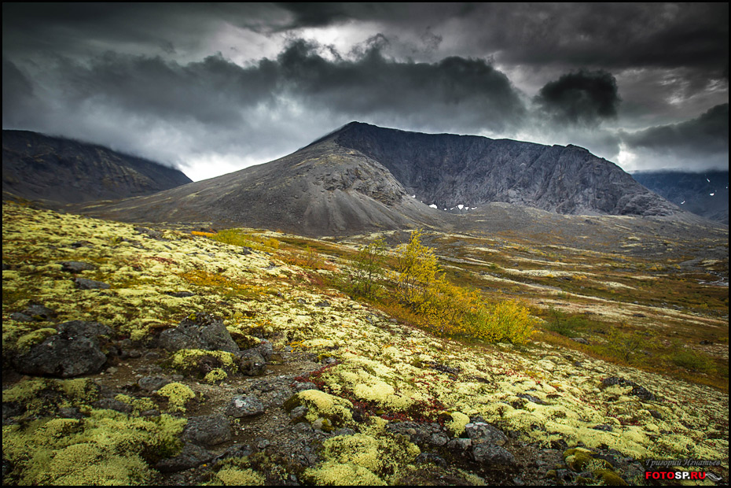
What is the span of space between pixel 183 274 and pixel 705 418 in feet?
129

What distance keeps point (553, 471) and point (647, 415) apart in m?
12.5

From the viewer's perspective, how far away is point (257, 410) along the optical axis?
11.0m

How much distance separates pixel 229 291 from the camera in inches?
952

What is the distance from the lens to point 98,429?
27.6ft

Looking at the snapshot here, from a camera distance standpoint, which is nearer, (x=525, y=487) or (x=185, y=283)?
(x=525, y=487)

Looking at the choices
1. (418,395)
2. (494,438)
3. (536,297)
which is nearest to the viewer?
(494,438)

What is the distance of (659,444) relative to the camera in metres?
12.6

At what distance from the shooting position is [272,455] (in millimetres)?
8836

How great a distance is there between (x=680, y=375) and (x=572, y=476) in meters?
36.2

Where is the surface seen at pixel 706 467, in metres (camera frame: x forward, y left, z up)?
(11.22, -13.25, -8.69)

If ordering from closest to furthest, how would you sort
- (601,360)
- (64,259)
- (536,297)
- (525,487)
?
(525,487) → (64,259) → (601,360) → (536,297)

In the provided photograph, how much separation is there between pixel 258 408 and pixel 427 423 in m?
6.82

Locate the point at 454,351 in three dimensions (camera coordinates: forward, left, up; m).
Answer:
(23.31, -7.21, -8.67)

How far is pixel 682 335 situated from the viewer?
173ft

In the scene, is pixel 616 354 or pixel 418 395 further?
pixel 616 354

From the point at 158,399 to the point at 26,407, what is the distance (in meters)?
3.37

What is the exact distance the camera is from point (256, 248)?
2180 inches

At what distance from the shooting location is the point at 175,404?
1053 centimetres

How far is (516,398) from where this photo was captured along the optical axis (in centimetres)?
1543

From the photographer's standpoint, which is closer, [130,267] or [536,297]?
[130,267]

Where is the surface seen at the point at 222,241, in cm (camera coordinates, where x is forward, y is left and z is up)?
(5303, 2636, 51)

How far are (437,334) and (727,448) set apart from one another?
1772 centimetres
